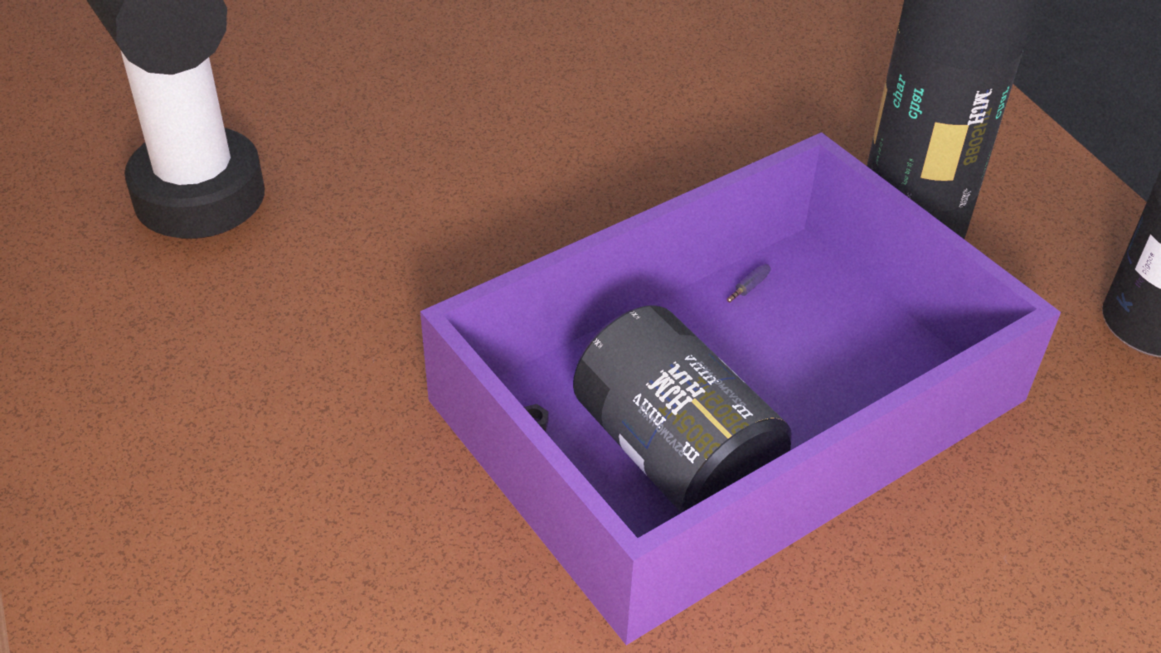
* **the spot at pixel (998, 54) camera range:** 76.6 cm
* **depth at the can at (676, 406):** 68.3 cm
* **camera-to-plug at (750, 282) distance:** 84.0 cm
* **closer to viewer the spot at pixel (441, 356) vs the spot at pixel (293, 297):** The spot at pixel (441, 356)
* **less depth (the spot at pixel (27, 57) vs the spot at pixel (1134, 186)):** The spot at pixel (27, 57)
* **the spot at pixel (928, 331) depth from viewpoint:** 82.4 cm
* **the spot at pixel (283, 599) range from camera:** 67.9 cm
